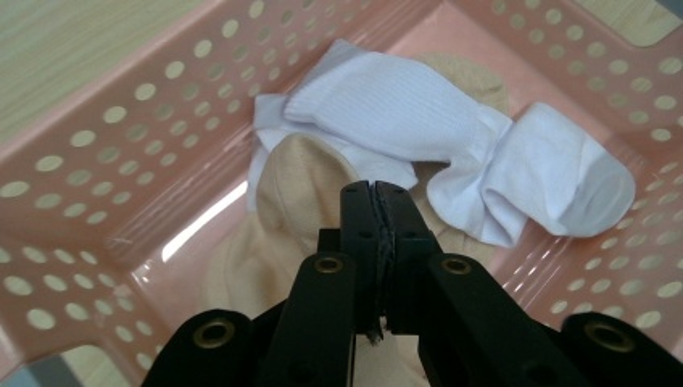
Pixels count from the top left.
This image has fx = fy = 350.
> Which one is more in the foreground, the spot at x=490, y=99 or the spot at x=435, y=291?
spot at x=435, y=291
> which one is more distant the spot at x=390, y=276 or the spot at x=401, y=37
spot at x=401, y=37
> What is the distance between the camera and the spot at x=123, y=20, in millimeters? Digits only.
234
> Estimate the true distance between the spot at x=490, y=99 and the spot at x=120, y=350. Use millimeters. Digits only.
232
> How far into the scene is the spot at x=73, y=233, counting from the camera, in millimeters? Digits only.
168
